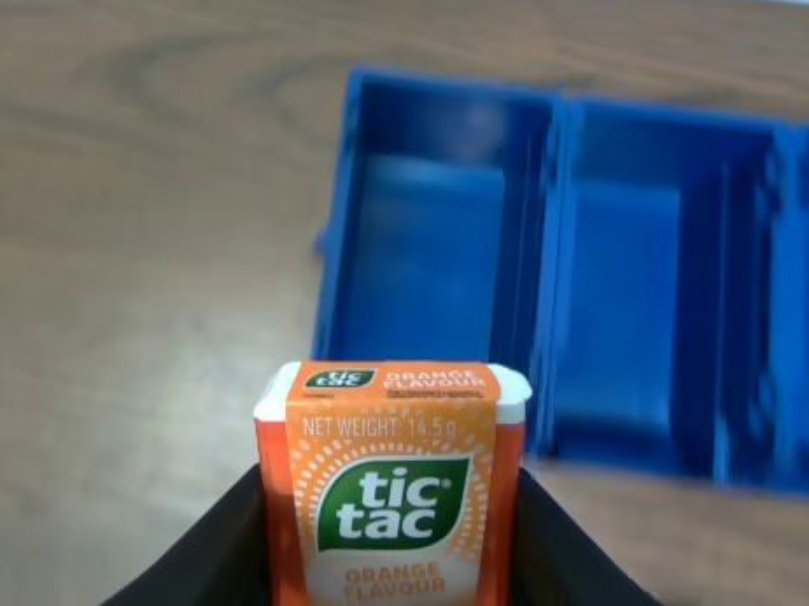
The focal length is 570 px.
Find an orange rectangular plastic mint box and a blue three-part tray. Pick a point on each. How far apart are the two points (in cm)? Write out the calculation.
Orange rectangular plastic mint box: at (387, 436), depth ≈ 7.1 cm
Blue three-part tray: at (683, 258), depth ≈ 31.2 cm
Gap in the image plane ≈ 17.2 cm
Depth gap = 31.2 − 7.1 = 24.1 cm
Total distance = √(gap in the image plane² + depth gap²) = √(17.2² + 24.1²) = 29.6 cm
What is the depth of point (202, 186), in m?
0.326
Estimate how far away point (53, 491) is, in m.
0.302
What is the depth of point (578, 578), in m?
0.061
